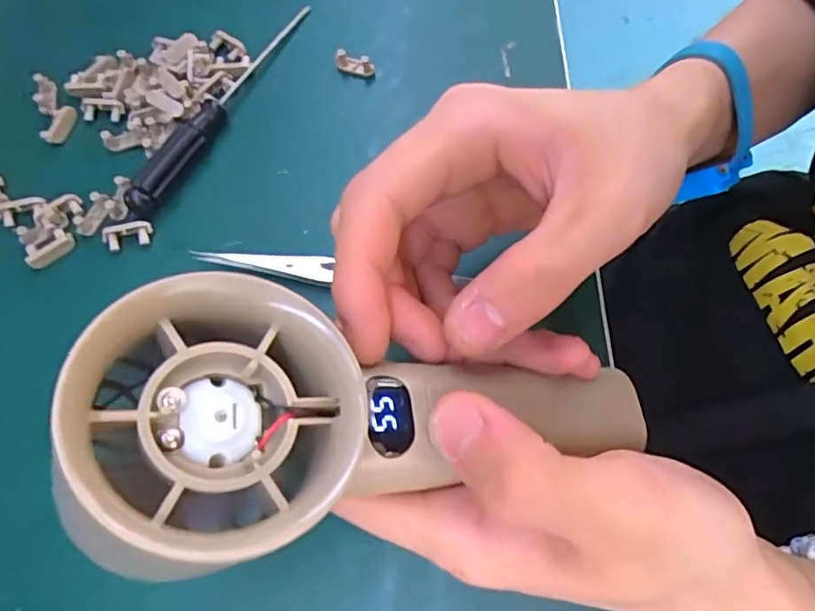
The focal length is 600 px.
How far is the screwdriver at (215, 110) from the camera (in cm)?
27.7
